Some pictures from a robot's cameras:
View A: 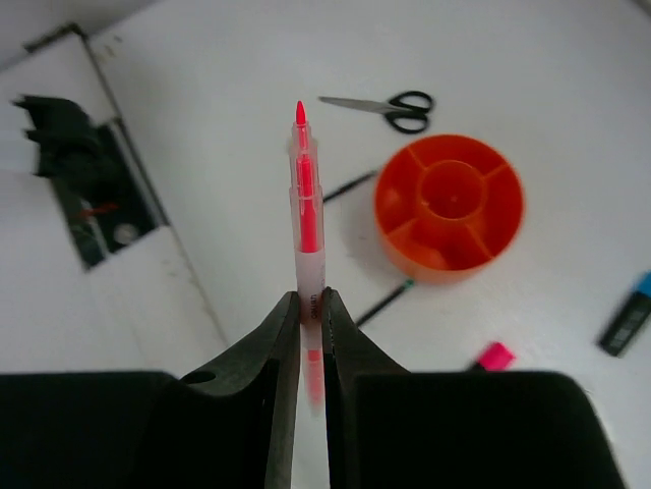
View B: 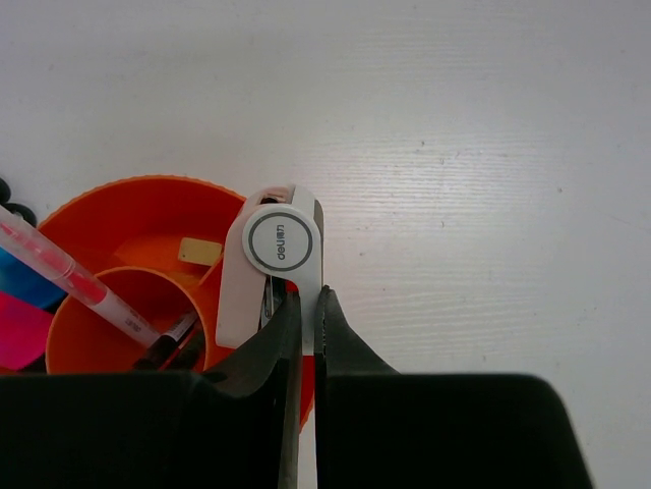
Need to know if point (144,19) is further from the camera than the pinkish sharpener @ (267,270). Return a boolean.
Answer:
true
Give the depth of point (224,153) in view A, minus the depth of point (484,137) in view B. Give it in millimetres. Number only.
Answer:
276
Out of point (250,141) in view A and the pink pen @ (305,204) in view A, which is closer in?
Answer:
pink pen @ (305,204) in view A
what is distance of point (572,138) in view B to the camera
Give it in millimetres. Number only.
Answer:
282
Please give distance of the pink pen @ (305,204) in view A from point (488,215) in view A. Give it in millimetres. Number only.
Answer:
363
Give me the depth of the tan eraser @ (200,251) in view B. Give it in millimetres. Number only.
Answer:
204
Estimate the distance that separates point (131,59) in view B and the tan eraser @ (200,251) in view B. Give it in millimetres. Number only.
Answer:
174
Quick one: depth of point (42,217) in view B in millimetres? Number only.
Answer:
271
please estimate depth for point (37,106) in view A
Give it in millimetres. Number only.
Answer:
433
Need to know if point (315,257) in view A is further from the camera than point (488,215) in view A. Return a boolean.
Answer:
false
